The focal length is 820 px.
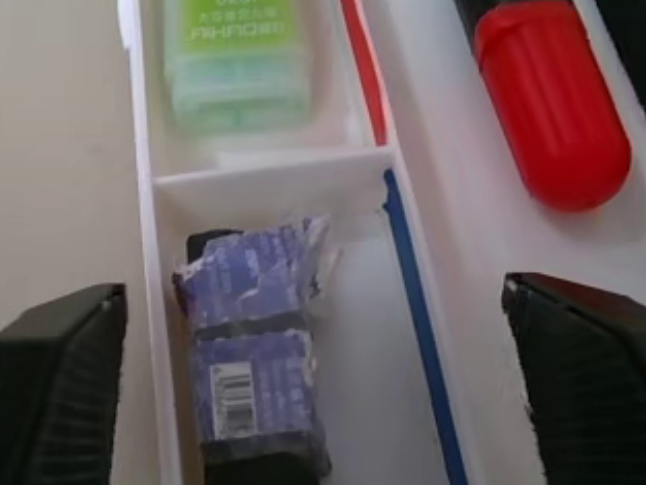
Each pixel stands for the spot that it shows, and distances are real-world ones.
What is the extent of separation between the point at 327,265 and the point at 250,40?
0.040 metres

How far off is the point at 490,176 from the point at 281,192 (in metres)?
0.036

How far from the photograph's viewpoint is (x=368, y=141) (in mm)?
142

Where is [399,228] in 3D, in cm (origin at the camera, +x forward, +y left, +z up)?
(13.0, -1.2, 0.2)

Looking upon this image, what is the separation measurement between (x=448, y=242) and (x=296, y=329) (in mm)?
36

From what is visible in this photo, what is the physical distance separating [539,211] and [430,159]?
0.065 feet

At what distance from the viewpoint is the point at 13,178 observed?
14.4cm

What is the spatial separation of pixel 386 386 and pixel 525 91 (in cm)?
5.2

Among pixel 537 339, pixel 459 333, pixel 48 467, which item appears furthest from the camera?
pixel 459 333

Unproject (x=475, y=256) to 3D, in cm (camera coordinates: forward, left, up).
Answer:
(13.3, -2.4, -0.2)

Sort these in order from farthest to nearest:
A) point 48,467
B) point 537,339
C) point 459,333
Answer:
point 459,333 > point 537,339 > point 48,467

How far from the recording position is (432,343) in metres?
0.122

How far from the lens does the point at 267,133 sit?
0.143 meters

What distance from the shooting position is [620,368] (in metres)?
0.075

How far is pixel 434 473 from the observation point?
0.395ft

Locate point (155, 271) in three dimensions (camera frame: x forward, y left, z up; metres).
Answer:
(0.123, 0.026, -0.004)

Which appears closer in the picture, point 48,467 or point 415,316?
point 48,467

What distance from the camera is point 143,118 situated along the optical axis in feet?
0.444

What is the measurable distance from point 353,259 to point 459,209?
19 mm

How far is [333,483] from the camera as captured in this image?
12.0 centimetres

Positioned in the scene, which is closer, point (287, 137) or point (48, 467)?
point (48, 467)

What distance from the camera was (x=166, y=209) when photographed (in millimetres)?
130

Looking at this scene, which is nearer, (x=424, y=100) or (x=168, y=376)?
(x=168, y=376)
